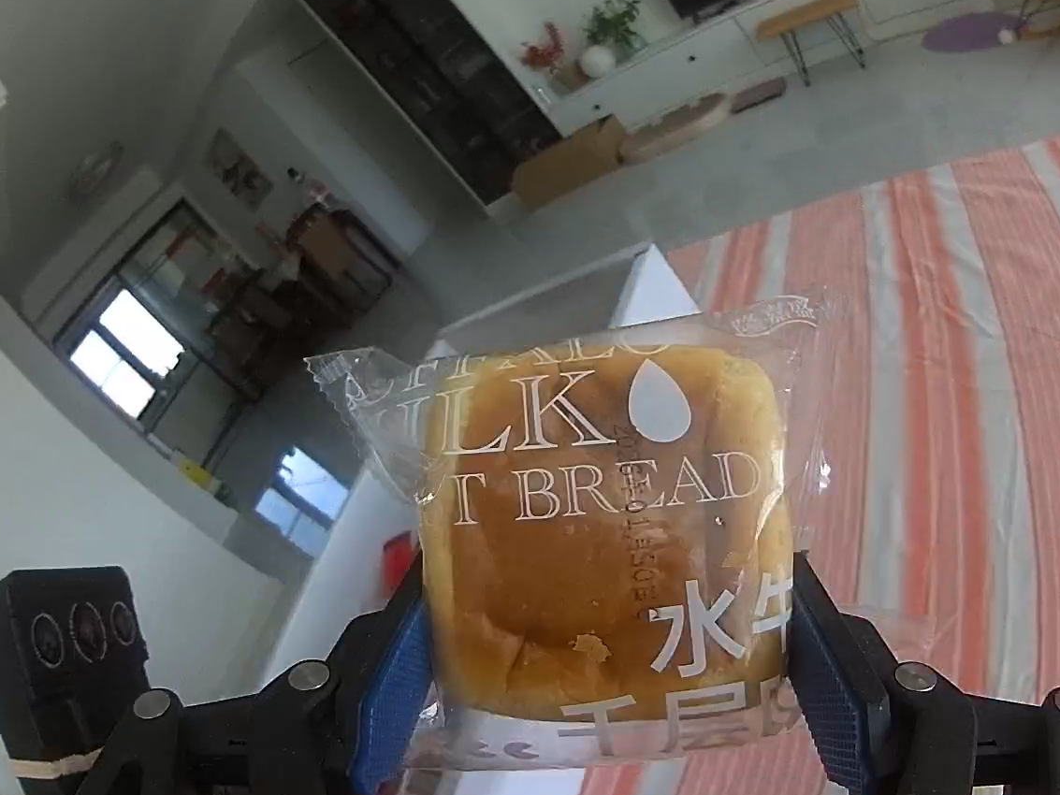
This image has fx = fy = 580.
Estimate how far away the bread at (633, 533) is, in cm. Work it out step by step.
Real size ~ 6.3 cm
Edges: (421, 533), (791, 533)
Apparent size = 791 - 421 = 370 px
Distance from the camera = focal length * real size / apparent size = 580 * 6.3 / 370 = 9.9 cm
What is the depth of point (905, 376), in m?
0.373
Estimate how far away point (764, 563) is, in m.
0.092
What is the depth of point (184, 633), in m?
1.558
